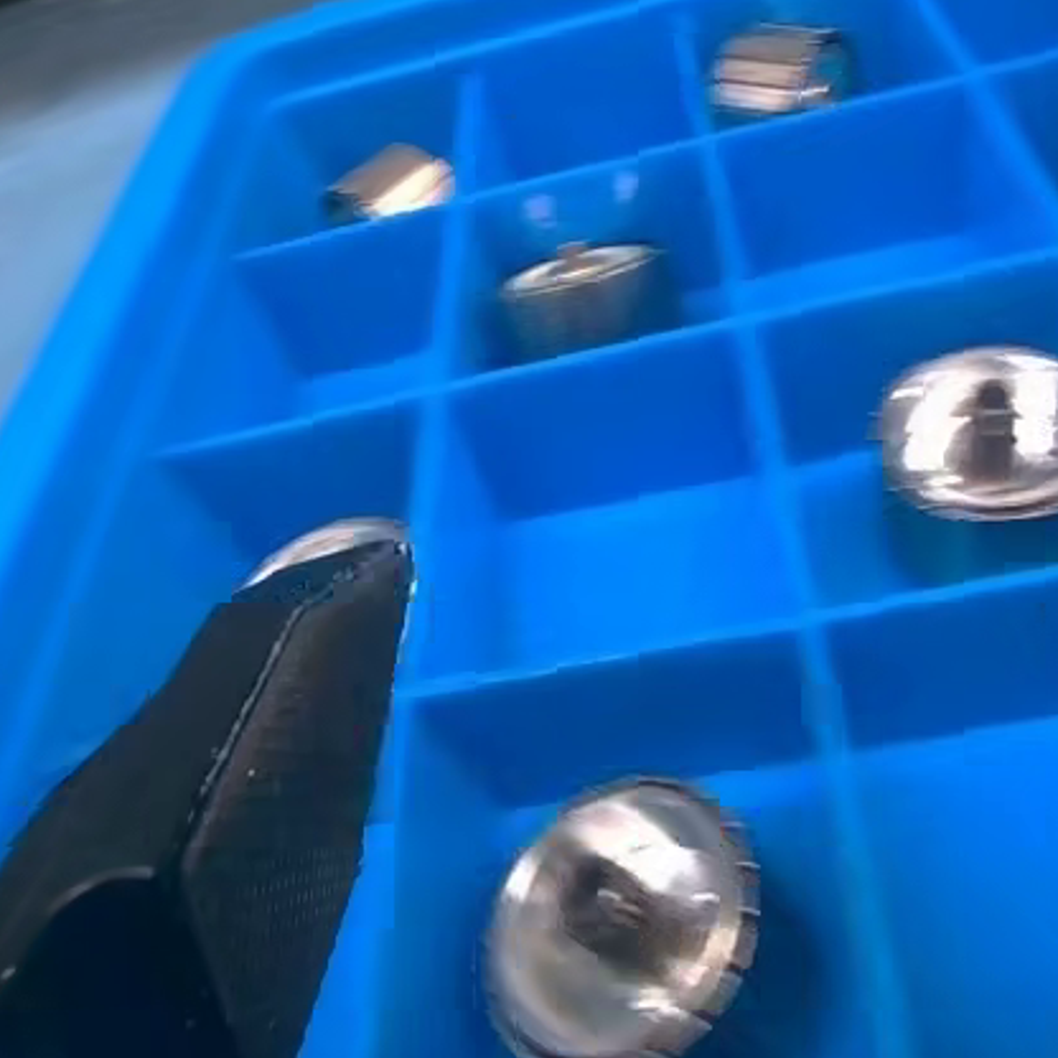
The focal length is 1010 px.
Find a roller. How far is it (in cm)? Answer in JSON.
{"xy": [621, 921], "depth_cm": 11.2}
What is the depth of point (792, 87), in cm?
20.4
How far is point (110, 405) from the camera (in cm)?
16.1
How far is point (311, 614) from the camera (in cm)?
7.9
